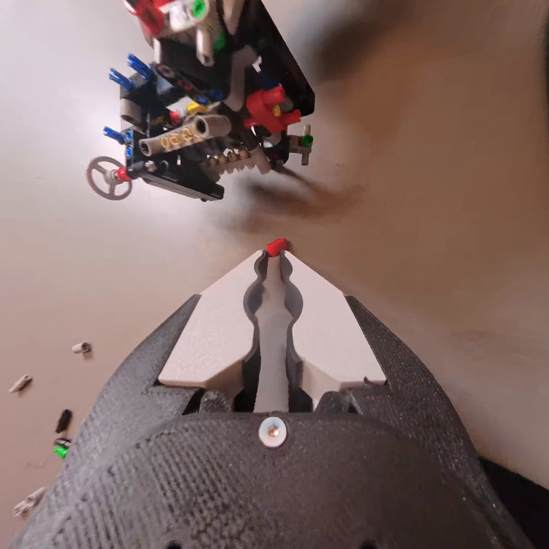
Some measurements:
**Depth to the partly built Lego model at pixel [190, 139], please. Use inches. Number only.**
4.2

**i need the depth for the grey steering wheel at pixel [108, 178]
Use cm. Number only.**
12.6

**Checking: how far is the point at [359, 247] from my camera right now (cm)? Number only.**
16.1

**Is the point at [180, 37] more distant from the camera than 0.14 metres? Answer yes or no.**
no

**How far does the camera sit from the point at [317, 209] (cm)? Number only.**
17.0

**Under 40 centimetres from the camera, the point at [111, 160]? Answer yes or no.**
yes

